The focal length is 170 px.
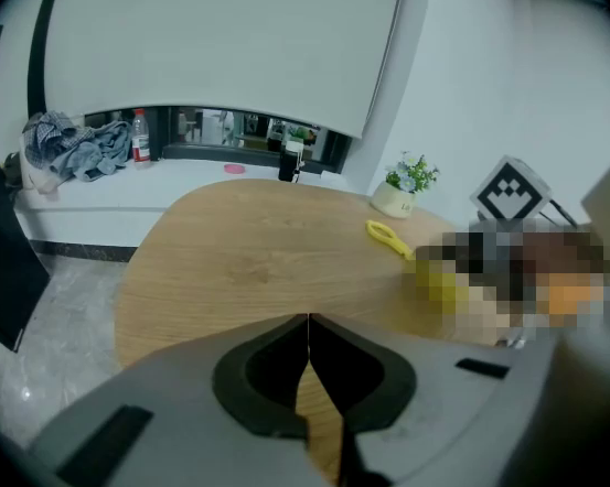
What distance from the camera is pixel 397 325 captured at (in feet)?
0.52

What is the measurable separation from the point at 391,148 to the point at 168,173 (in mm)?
857

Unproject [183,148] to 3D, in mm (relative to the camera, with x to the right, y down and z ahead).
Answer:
(-561, -430, 591)

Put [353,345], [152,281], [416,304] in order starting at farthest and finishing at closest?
1. [416,304]
2. [152,281]
3. [353,345]

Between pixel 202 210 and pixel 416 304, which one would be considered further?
pixel 202 210

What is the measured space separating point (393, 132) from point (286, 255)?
643mm

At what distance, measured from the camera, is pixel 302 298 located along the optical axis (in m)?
0.16

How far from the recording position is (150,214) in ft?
1.50

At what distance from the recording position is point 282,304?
15.3cm

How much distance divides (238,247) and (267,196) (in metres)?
0.17

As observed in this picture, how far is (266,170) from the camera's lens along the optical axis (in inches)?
27.74

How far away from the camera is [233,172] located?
58.6cm

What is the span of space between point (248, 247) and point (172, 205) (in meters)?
0.16

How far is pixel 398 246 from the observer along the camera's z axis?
0.28 metres

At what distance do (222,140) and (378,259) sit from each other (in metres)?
1.04

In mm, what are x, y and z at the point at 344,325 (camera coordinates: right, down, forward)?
(23, 48, 91)

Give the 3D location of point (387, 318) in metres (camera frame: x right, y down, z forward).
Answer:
(0.089, 0.083, 0.164)

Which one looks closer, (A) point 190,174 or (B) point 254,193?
(B) point 254,193

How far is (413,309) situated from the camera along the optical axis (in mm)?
182

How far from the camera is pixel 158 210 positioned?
46.3 cm

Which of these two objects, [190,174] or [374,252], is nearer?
[374,252]

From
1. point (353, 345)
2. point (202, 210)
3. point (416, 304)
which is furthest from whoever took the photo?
point (202, 210)

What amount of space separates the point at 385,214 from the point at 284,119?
534 millimetres
